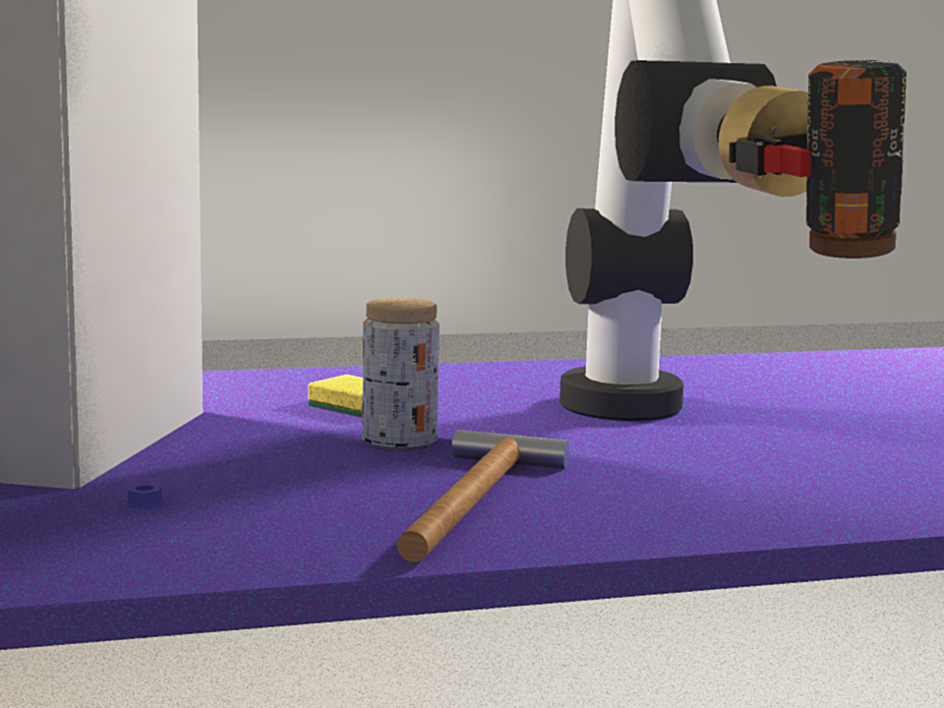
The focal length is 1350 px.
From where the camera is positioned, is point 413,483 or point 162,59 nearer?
point 413,483

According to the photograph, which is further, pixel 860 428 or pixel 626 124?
pixel 860 428

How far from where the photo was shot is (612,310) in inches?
58.38

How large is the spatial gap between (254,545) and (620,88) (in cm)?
51.9

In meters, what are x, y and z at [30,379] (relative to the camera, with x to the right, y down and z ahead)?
(-0.382, 0.022, 1.170)

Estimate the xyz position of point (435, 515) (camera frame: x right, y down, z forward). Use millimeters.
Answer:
(-29, 126, 1055)

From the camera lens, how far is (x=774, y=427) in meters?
1.464

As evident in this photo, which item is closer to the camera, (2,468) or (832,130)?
(832,130)

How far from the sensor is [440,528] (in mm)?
1045

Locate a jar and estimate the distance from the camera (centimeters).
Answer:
[855,157], 95.2 centimeters

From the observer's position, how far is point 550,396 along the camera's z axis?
1581mm

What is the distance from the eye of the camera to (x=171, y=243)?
4.436 ft

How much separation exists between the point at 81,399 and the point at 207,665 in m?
1.610

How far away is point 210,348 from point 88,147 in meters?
4.708

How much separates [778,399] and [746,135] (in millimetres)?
615

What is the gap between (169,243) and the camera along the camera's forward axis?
53.05 inches

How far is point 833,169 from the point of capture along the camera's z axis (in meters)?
0.962

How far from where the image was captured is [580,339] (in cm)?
622.6
